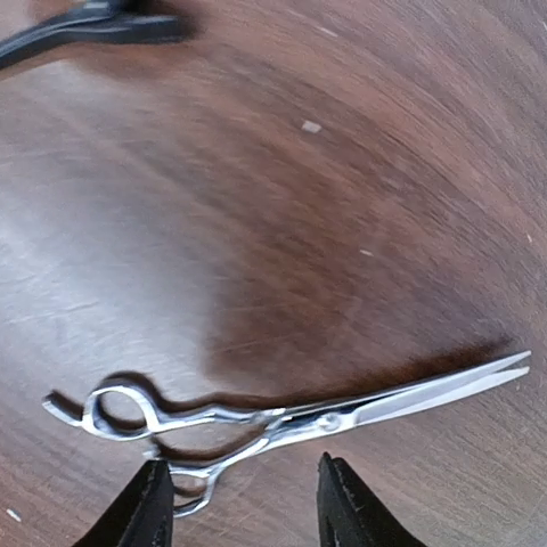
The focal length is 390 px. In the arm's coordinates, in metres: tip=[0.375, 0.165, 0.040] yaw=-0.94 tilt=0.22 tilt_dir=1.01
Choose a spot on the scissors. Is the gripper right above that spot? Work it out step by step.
Scissors: at (286, 424)
Going straight down, the gripper lands at: (251, 419)
Gap right in the picture ≈ 0.011 m
Gap up in the picture ≈ -0.002 m
Picture right, in the arm's axes = (cos(yaw), sin(yaw)) = (cos(-0.94), sin(-0.94)) = (0.590, -0.808)
Picture up, in the arm's axes = (-sin(yaw), cos(yaw)) = (0.808, 0.590)
Move = gap right × picture right + gap up × picture up = 0.011 × (0.590, -0.808) + (-0.002) × (0.808, 0.590) = (0.005, -0.010) m
Target = tip + move = (0.375, 0.165) + (0.005, -0.010) = (0.380, 0.155) m
Length of the move = √(0.005² + (-0.010)²) = 0.011 m
Lined up (within 0.02 m)? 0.011 < 0.02, so yes
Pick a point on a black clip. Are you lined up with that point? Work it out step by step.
Black clip: at (97, 22)
Going straight down, the gripper lands at: (251, 419)
Gap right in the picture ≈ -0.037 m
Gap up in the picture ≈ 0.120 m
Picture right, in the arm's axes = (cos(yaw), sin(yaw)) = (cos(-0.94), sin(-0.94)) = (0.590, -0.808)
Picture up, in the arm's axes = (-sin(yaw), cos(yaw)) = (0.808, 0.590)
Move = gap right × picture right + gap up × picture up = -0.037 × (0.590, -0.808) + 0.120 × (0.808, 0.590) = (0.075, 0.101) m
Target = tip + move = (0.375, 0.165) + (0.075, 0.101) = (0.450, 0.266) m
Length of the move = √(0.075² + 0.101²) = 0.126 m
Lined up (within 0.02 m)? 0.126 ≥ 0.02, so no
